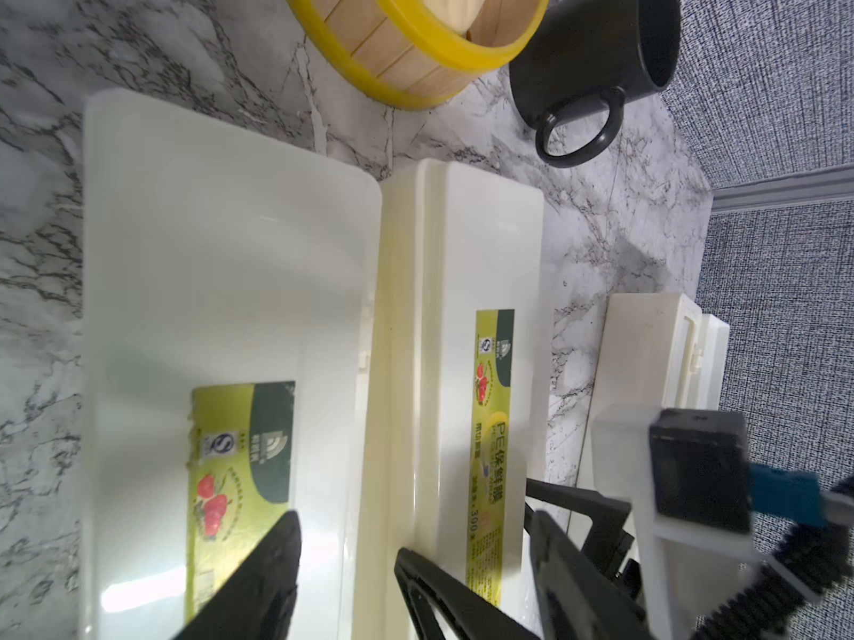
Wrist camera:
Sighting down the gripper, is the label seen at <242, 436> within 35 millimeters of that line?
(A) Yes
(B) No
Answer: B
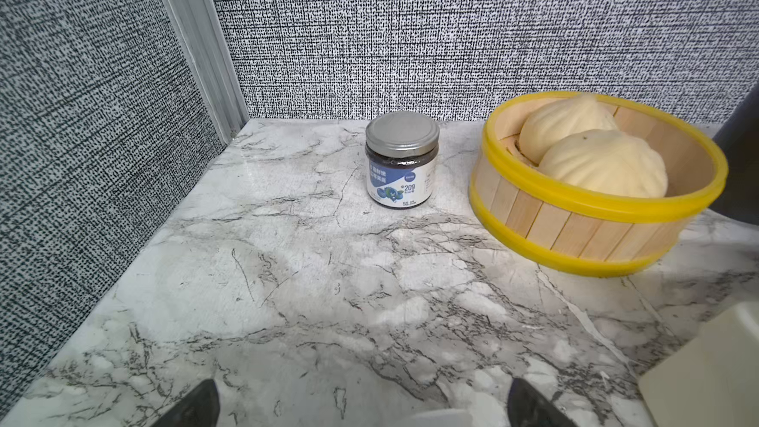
Sighting down the gripper, is the label within 20 millimeters of that line?
(A) No
(B) Yes
Answer: A
